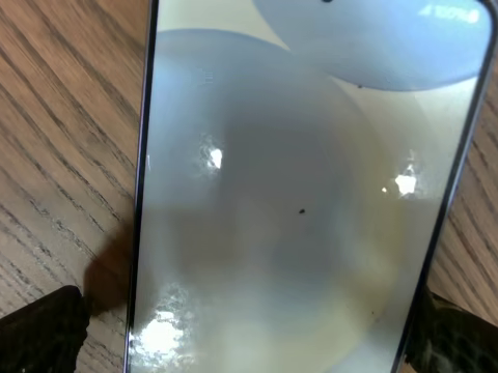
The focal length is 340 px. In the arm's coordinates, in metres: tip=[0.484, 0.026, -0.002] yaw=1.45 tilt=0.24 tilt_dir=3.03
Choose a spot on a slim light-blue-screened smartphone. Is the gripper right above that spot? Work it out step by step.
Slim light-blue-screened smartphone: at (301, 207)
Spot straight below the gripper: (246, 306)
Offset right in the picture ≈ 0.014 m
Offset up in the picture ≈ 0.030 m
Picture right, in the arm's axes = (cos(yaw), sin(yaw)) = (cos(1.45), sin(1.45)) = (0.121, 0.993)
Picture up, in the arm's axes = (-sin(yaw), cos(yaw)) = (-0.993, 0.121)
Move = offset right · picture right + offset up · picture up = 0.014 · (0.121, 0.993) + 0.030 · (-0.993, 0.121) = (-0.028, 0.018) m
Target = tip + move = (0.484, 0.026) + (-0.028, 0.018) = (0.456, 0.044) m
Length of the move = √((-0.028)² + 0.018²) = 0.033 m
Lined up (within 0.02 m)? 0.033 ≥ 0.02, so no
